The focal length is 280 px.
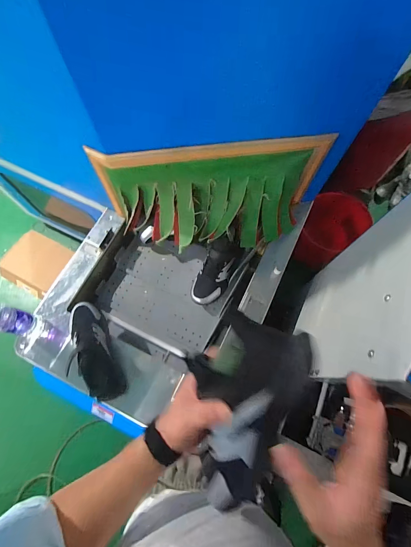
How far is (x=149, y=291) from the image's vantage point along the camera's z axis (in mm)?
926

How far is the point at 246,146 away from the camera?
726mm

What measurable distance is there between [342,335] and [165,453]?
35.9 centimetres

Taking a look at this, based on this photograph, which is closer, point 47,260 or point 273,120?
point 273,120

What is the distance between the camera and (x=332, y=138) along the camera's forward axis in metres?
0.675

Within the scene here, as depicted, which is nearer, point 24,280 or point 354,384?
point 354,384

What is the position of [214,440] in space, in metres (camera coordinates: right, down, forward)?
(0.011, 0.211, 0.360)

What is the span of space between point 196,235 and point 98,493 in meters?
0.666

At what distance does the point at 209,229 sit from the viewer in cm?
87.5

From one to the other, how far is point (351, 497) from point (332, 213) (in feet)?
4.408

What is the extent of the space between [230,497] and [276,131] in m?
0.718

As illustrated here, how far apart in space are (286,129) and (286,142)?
36 millimetres

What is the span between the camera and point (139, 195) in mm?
816

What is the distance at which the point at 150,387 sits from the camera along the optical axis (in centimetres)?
82.5

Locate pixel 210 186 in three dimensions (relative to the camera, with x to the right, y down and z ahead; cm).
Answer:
(1.4, -24.2, 78.9)

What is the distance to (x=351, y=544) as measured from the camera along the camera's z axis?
288 millimetres

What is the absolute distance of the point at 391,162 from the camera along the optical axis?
1.430 metres

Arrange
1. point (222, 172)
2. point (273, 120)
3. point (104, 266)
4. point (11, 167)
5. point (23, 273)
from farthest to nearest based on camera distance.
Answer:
point (23, 273) > point (11, 167) > point (104, 266) > point (222, 172) > point (273, 120)

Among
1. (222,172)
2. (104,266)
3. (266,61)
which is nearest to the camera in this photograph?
(266,61)

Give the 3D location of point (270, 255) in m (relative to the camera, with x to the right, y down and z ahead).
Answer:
(0.201, -0.056, 0.882)

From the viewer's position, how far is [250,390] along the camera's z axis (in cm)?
34.0

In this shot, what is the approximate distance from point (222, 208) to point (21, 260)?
4.027ft

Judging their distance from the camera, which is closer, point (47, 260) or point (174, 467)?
point (174, 467)
